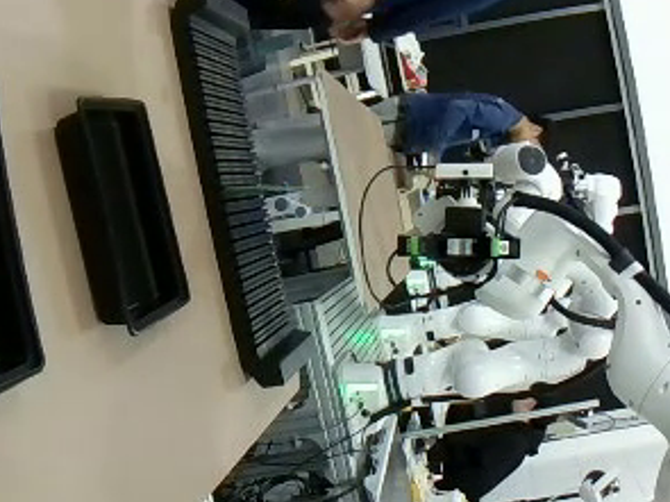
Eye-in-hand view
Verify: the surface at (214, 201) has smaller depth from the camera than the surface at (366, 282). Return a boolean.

true

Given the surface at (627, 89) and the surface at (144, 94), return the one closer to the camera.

the surface at (144, 94)

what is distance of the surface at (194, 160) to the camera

about 921 millimeters

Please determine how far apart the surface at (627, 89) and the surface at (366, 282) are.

about 3390 millimeters

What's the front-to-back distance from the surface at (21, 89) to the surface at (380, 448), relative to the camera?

about 1697 millimeters

